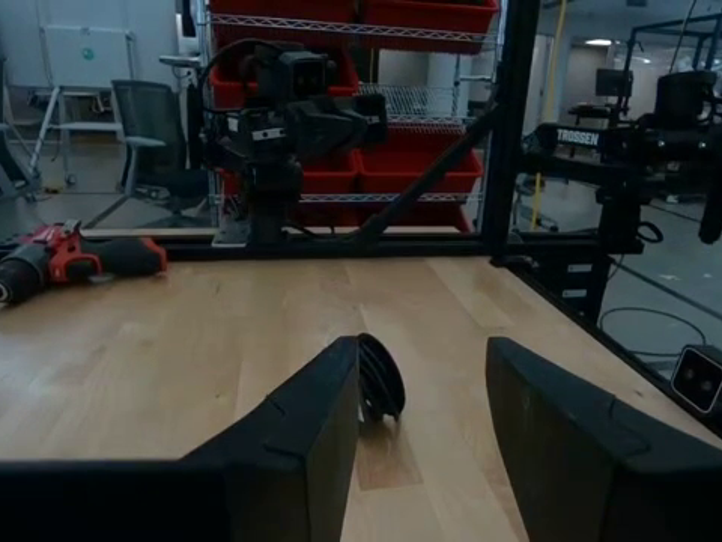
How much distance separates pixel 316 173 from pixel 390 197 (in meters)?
0.33

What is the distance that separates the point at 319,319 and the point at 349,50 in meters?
1.68

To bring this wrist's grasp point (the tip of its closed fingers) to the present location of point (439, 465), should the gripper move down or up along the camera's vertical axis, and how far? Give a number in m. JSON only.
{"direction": "down", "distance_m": 0.116}

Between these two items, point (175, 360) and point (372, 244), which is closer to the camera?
point (175, 360)

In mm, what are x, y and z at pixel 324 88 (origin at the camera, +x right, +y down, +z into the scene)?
(-44, -221, 591)

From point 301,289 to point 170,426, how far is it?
28.6cm

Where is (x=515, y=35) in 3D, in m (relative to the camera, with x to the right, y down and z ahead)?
(0.217, -0.332, 0.678)

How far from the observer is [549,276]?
2.634ft

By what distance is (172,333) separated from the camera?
51.1 cm

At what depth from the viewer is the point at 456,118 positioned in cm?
211.8

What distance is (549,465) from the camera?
74 millimetres

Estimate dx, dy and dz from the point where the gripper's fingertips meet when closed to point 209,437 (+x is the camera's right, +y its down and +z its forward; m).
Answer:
(-0.125, 0.102, 0.250)

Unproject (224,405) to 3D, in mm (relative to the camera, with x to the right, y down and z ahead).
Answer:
(-110, 109, 397)

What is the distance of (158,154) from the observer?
3023 millimetres

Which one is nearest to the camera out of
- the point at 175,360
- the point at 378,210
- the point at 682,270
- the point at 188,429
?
the point at 188,429

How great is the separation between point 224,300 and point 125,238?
0.18 m

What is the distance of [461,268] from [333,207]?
1.38 meters

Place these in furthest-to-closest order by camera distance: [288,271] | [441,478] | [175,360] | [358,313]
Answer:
1. [288,271]
2. [358,313]
3. [175,360]
4. [441,478]

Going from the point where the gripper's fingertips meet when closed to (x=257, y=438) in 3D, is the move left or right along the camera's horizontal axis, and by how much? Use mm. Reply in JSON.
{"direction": "left", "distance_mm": 28}

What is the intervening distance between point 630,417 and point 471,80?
2451 millimetres

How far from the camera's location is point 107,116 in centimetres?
458.5

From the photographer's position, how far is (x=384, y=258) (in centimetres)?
76.1

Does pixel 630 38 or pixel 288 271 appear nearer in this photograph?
pixel 288 271

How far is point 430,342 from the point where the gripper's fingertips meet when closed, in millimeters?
405

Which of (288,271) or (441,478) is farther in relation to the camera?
(288,271)

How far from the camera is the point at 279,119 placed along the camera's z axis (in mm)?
549

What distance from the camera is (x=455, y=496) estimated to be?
0.31 m
